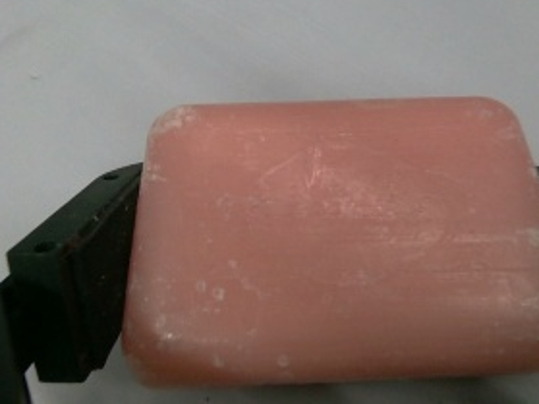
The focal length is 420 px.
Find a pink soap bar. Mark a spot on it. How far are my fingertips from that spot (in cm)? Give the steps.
Where the fingertips would meet: pixel (330, 196), depth ≈ 11.2 cm
Pink soap bar: pixel (350, 256), depth ≈ 6.6 cm
Ahead = object depth - fingertip depth = 6.6 - 11.2 = -4.6 cm
Right of the fingertips ≈ 0.0 cm
Down from the fingertips ≈ 0.7 cm
Distance = √(ahead² + right² + down²) = √((-4.6)² + 0.0² + 0.7²) = 4.7 cm
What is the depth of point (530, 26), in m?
0.132
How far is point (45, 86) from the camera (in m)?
0.123
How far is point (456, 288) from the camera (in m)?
0.064
